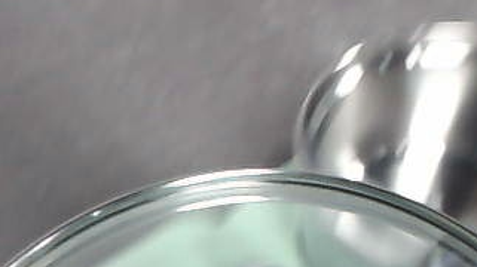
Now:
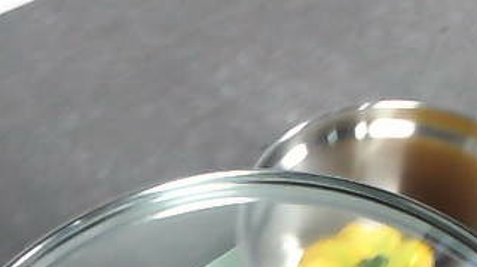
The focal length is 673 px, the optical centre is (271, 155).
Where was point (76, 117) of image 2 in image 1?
[128, 49]
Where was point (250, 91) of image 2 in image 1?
[298, 21]
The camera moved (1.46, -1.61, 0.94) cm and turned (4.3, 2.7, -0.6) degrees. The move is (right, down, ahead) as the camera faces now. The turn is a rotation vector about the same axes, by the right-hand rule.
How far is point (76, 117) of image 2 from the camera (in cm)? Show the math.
Same point in image 1: (128, 49)
Lens distortion: small
Without the rotation = (128, 49) rotated by (-4.3, -2.7, 0.6) degrees = (97, 98)
Disparity in x = 97 - 76 = 21 px
Pixels from centre = 97 - 271 = -174 px
Depth = (focal length · move right - pixels from centre · move ahead) / disparity = (673 · 1.46 - (-174) · 0.94) / 21 = (982.58 - (-163.56)) / 21 = 1146.14 / 21 = 54.6 cm
